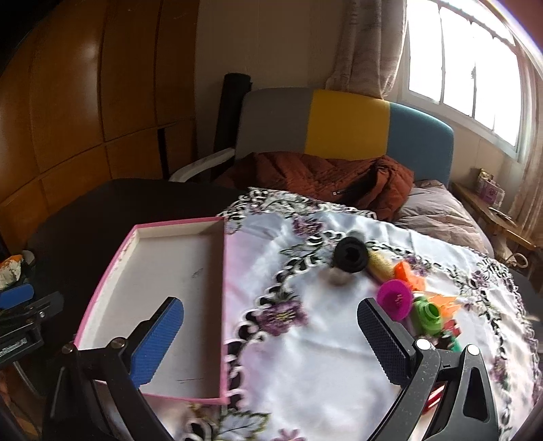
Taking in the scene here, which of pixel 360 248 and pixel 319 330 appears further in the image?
pixel 360 248

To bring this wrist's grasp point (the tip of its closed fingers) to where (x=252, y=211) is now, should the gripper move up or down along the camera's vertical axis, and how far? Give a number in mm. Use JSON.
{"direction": "up", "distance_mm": 93}

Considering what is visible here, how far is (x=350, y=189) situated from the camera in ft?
2.13

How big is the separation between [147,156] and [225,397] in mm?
1258

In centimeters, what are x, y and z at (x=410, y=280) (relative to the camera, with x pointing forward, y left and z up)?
(24.9, -20.3, -6.3)

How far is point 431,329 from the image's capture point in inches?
7.18

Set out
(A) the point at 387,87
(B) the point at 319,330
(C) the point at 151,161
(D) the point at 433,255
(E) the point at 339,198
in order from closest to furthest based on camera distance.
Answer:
(B) the point at 319,330, (D) the point at 433,255, (E) the point at 339,198, (A) the point at 387,87, (C) the point at 151,161

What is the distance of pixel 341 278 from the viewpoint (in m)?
0.29

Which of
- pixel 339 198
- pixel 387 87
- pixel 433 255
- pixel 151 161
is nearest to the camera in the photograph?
pixel 433 255

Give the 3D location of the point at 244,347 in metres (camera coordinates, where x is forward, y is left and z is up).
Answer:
(0.204, 0.028, -0.120)

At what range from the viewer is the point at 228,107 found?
3.330ft

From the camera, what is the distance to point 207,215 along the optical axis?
16.87 inches

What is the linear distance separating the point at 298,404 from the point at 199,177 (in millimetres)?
922

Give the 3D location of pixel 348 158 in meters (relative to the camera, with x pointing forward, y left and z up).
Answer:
(0.843, -0.352, 0.352)

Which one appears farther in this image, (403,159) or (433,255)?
(403,159)

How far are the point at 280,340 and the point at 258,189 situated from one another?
0.37 meters

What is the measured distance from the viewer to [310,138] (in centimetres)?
87.5

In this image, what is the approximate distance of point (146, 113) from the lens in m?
0.87

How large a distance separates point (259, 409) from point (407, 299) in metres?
0.21

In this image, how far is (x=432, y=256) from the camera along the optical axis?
1.129 feet

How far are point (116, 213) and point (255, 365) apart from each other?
516mm

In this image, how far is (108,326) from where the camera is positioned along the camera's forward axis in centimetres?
19.4

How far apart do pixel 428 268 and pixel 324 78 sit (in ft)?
3.71

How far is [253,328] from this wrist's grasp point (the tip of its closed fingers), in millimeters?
120

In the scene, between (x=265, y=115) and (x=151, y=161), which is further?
(x=151, y=161)

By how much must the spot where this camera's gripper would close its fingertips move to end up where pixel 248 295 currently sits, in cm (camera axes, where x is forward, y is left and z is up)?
(13.7, 3.0, -4.0)

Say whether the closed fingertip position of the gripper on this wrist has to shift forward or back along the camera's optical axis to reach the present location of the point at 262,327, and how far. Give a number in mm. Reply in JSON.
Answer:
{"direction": "forward", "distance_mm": 95}
